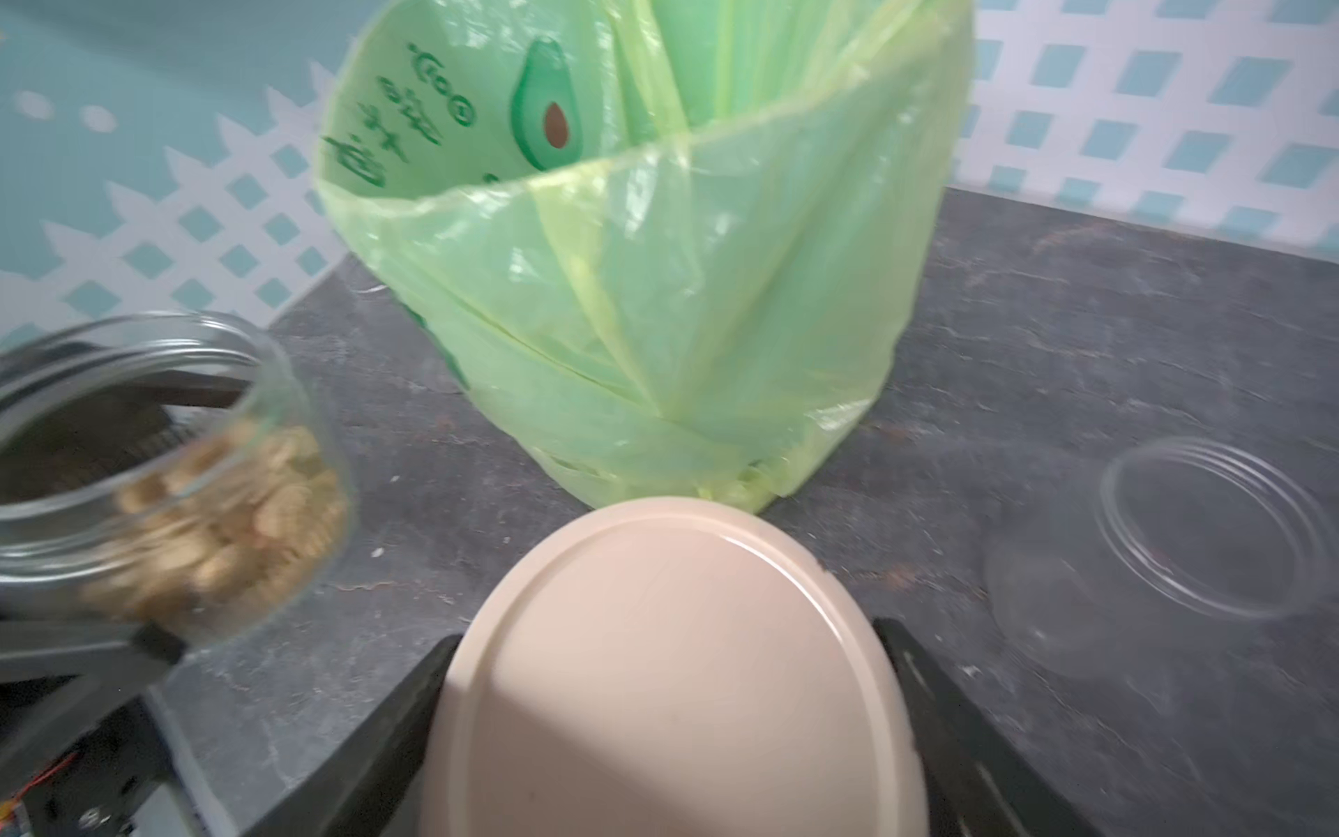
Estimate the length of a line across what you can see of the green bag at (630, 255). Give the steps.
Real size ≈ 18.8 cm
Opposite edges: (359, 255), (923, 255)
Size in pixels = 923 - 359 = 564 px
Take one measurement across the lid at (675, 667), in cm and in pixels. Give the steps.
Real size ≈ 7.7 cm
Opposite edges: (450, 667), (890, 667)
Size in pixels = 890 - 450 = 440 px
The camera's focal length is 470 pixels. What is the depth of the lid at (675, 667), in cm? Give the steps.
Distance from the camera = focal length × real size / size in pixels = 470 × 7.7 / 440 = 8.2 cm
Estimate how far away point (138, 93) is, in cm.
46.2
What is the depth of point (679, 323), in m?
0.145
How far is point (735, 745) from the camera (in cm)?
7.9
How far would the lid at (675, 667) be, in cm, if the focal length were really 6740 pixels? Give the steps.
Distance from the camera = focal length × real size / size in pixels = 6740 × 7.7 / 440 = 118.0 cm
